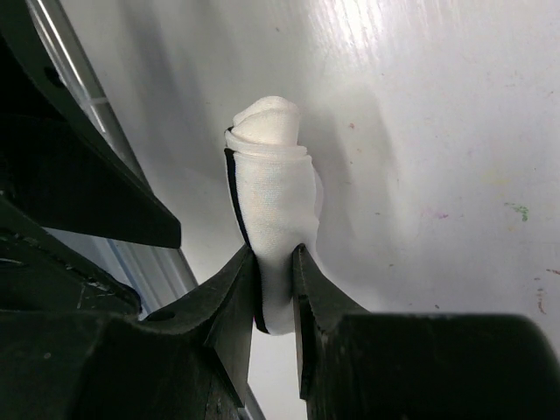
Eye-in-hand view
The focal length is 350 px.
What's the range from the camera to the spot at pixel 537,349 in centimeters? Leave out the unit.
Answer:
3.2
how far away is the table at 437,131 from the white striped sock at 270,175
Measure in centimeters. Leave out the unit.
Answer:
7.6
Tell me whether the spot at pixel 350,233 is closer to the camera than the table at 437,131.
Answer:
no
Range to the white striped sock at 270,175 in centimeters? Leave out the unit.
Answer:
11.4
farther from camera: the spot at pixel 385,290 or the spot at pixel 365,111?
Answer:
spot at pixel 385,290
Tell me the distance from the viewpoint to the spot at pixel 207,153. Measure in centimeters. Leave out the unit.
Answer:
20.7
